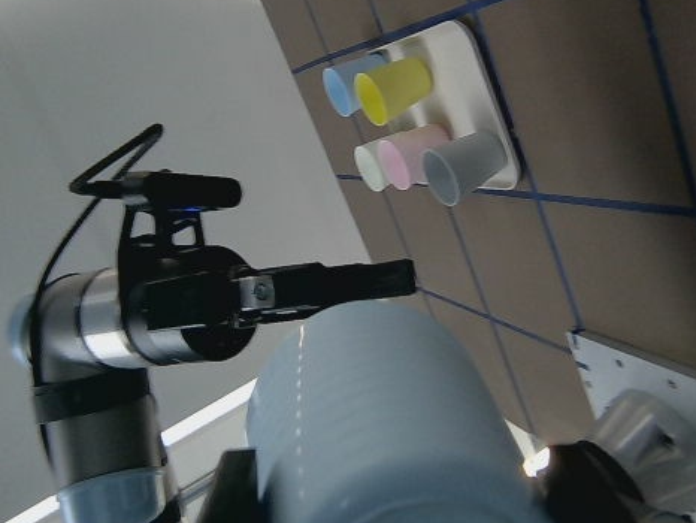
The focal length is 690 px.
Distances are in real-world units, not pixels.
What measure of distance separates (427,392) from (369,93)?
0.812 metres

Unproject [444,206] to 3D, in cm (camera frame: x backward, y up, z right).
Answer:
(-108.8, 8.6, 15.1)

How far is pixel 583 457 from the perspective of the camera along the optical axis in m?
0.145

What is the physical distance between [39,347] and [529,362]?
0.782m

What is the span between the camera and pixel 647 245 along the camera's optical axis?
2.320ft

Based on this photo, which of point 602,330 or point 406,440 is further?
point 602,330

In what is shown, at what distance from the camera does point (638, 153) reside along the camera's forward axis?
0.652 meters

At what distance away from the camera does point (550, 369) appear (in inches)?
40.93

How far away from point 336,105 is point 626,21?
528mm

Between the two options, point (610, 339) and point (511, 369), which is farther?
point (511, 369)

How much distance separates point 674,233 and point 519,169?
22.2cm

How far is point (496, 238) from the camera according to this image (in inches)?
38.71

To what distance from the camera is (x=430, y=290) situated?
131.0 centimetres

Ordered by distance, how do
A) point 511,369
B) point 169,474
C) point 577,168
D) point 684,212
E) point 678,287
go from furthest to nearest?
point 511,369
point 577,168
point 678,287
point 684,212
point 169,474

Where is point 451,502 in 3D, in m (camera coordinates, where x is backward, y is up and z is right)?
(-0.132, -0.045, 0.019)

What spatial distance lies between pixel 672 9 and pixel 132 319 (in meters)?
0.466

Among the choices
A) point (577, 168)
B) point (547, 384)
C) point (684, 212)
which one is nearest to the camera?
point (684, 212)

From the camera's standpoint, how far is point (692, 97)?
1.853 ft

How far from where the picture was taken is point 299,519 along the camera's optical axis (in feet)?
0.437

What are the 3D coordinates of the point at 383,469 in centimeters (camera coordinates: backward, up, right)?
(-13.5, -4.0, 0.7)

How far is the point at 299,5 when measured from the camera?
120.9cm

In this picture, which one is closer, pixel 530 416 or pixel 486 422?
pixel 486 422

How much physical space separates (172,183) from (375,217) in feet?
3.236
